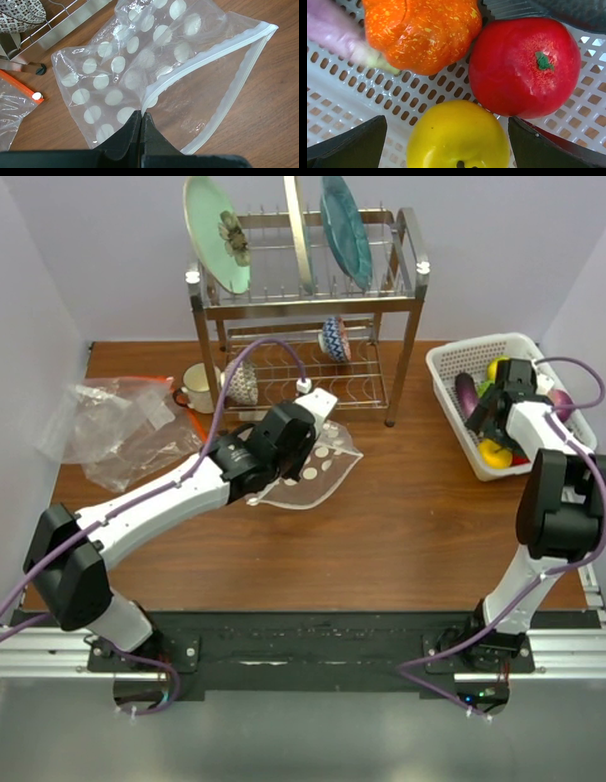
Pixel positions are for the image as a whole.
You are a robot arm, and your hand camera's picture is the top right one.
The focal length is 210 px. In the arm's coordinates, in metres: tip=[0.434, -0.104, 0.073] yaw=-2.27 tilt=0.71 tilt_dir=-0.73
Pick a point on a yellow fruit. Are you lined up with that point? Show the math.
Yellow fruit: pixel (457, 153)
Where the gripper would land if lowered straight down: (445, 120)
Gap right in the image ≈ 0.006 m
Gap up in the image ≈ -0.015 m
Image right, in the arm's axes = (cos(yaw), sin(yaw)) = (cos(-2.27), sin(-2.27)) = (-0.644, -0.765)
Image up, in the arm's axes = (-sin(yaw), cos(yaw)) = (0.765, -0.644)
Move = gap right × image right + gap up × image up = 0.006 × (-0.644, -0.765) + (-0.015) × (0.765, -0.644) = (-0.015, 0.005) m
Goal = tip + move = (0.434, -0.104) + (-0.015, 0.005) = (0.419, -0.099) m
Length of the move = √((-0.015)² + 0.005²) = 0.016 m
Lined up (within 0.02 m)? 0.016 < 0.02, so yes
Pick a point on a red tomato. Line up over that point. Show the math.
Red tomato: pixel (523, 66)
Where the gripper would land if lowered straight down: (445, 120)
Gap right in the image ≈ 0.047 m
Gap up in the image ≈ 0.037 m
Image right, in the arm's axes = (cos(yaw), sin(yaw)) = (cos(-2.27), sin(-2.27)) = (-0.644, -0.765)
Image up, in the arm's axes = (-sin(yaw), cos(yaw)) = (0.765, -0.644)
Move = gap right × image right + gap up × image up = 0.047 × (-0.644, -0.765) + 0.037 × (0.765, -0.644) = (-0.002, -0.060) m
Goal = tip + move = (0.434, -0.104) + (-0.002, -0.060) = (0.432, -0.164) m
Length of the move = √((-0.002)² + (-0.060)²) = 0.060 m
Lined up before the move (within 0.02 m)? 0.060 ≥ 0.02, so no
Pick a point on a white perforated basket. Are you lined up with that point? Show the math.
White perforated basket: pixel (319, 102)
Where the gripper would land if lowered straight down: (445, 120)
Gap right in the image ≈ -0.102 m
Gap up in the image ≈ 0.007 m
Image right, in the arm's axes = (cos(yaw), sin(yaw)) = (cos(-2.27), sin(-2.27)) = (-0.644, -0.765)
Image up, in the arm's axes = (-sin(yaw), cos(yaw)) = (0.765, -0.644)
Move = gap right × image right + gap up × image up = -0.102 × (-0.644, -0.765) + 0.007 × (0.765, -0.644) = (0.071, 0.074) m
Goal = tip + move = (0.434, -0.104) + (0.071, 0.074) = (0.505, -0.030) m
Length of the move = √(0.071² + 0.074²) = 0.103 m
Lined up (within 0.02 m)? 0.103 ≥ 0.02, so no
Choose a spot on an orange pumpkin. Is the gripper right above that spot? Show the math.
Orange pumpkin: pixel (421, 12)
Where the gripper would land if lowered straight down: (445, 120)
Gap right in the image ≈ -0.015 m
Gap up in the image ≈ 0.067 m
Image right, in the arm's axes = (cos(yaw), sin(yaw)) = (cos(-2.27), sin(-2.27)) = (-0.644, -0.765)
Image up, in the arm's axes = (-sin(yaw), cos(yaw)) = (0.765, -0.644)
Move = gap right × image right + gap up × image up = -0.015 × (-0.644, -0.765) + 0.067 × (0.765, -0.644) = (0.061, -0.032) m
Goal = tip + move = (0.434, -0.104) + (0.061, -0.032) = (0.495, -0.136) m
Length of the move = √(0.061² + (-0.032)²) = 0.069 m
Lined up (within 0.02 m)? 0.069 ≥ 0.02, so no
